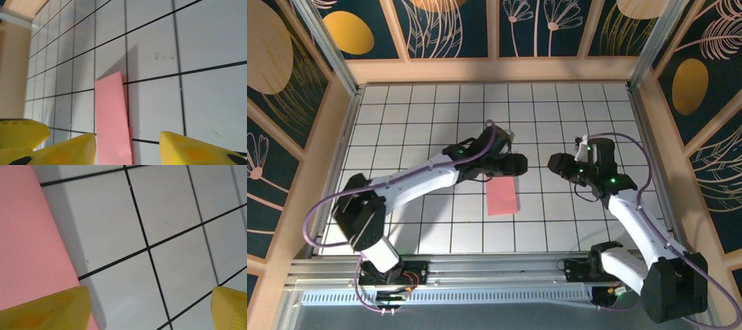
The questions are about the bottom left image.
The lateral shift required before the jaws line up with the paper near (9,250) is 124 mm left.
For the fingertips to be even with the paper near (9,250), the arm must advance 90 mm.
